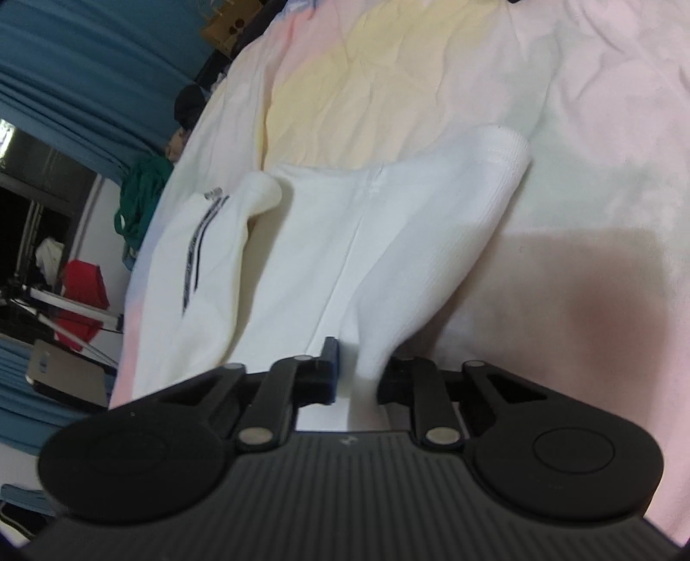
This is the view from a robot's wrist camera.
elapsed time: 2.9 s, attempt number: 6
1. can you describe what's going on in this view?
a black gripper is up close to a white garment that's spread out on a big pastel-coloured sheet, with part of the fabric bunched up near its jaws. the view is tilted, and there are curtains and some odds and ends in the background.
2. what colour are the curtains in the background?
the curtains are blue.
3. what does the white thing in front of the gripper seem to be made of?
soft knit fabric
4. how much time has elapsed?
2.9 s
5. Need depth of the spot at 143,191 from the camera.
It's 1.103 meters away.
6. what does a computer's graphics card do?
it handles drawing the images and video that show up on the screen.
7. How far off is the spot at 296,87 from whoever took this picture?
Its depth is about 0.337 meters.
